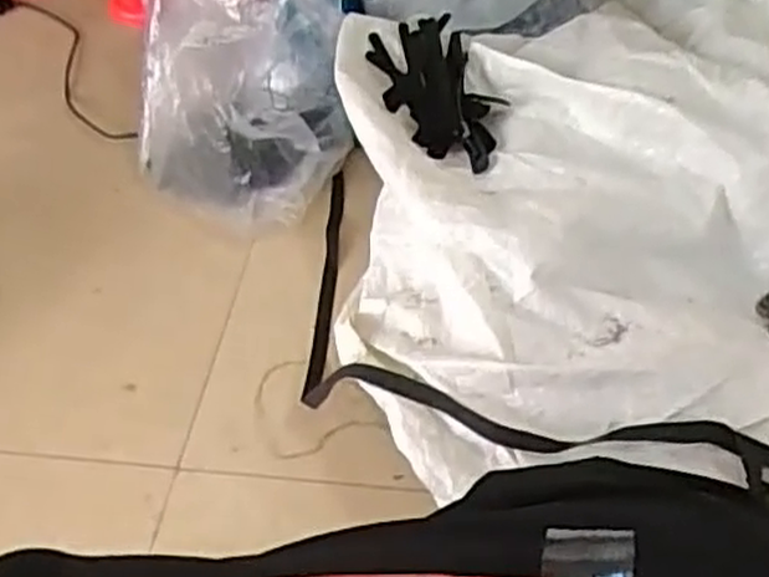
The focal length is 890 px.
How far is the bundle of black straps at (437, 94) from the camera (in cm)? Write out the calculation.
Edge pixels: (397, 28), (489, 168)
True size ≈ 15.3 cm
Apparent size = √((489 − 397)² + (168 − 28)²) = 168 px
Depth = focal length × true size ÷ apparent size = 890 × 15.3 ÷ 168 = 81.1 cm
